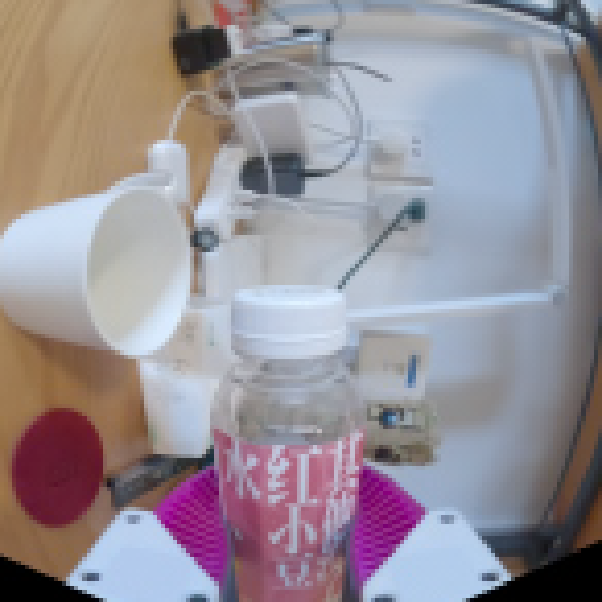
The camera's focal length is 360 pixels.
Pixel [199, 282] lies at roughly 346 mm from the camera.
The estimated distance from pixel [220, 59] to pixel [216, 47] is 14 mm.
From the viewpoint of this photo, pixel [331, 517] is 97 mm away.
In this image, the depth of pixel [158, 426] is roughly 266 mm.
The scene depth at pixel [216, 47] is 257 mm.
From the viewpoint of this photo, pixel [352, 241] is 449 mm away.
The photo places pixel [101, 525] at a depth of 208 mm.
